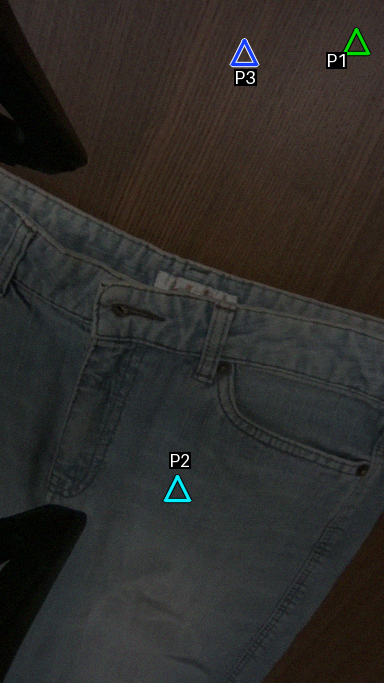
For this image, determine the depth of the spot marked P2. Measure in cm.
Around 26.0 cm.
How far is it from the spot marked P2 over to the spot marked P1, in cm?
Looks like 29.1 cm.
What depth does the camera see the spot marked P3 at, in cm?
About 17.9 cm from the camera.
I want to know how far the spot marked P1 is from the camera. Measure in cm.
Roughly 17.3 cm from the viewpoint.
